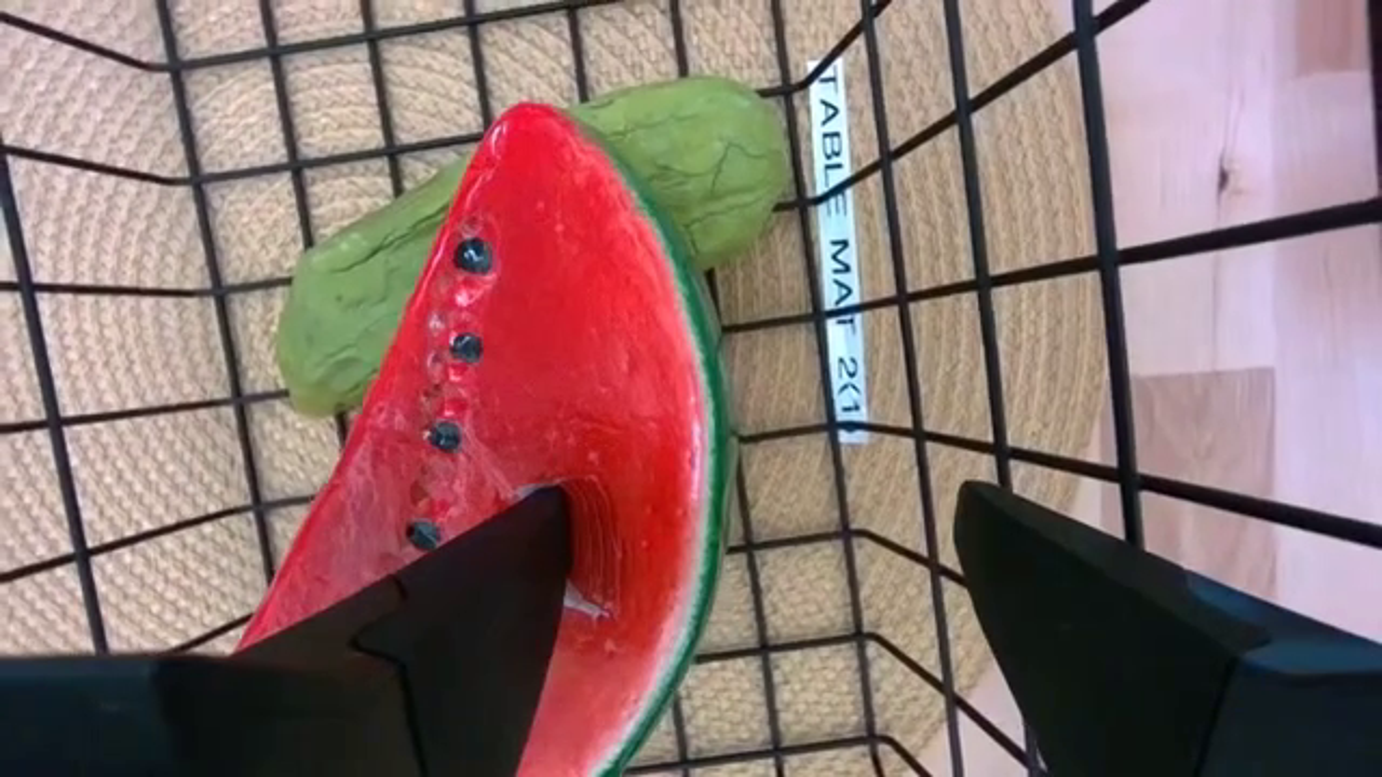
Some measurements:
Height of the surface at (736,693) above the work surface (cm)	0
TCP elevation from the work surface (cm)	7
